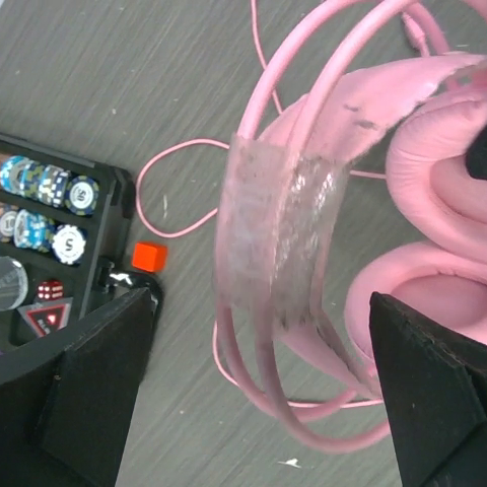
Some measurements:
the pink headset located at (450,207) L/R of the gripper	right
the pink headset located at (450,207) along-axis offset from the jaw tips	8.9 centimetres
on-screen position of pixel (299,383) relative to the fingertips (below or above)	below
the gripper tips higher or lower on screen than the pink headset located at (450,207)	lower
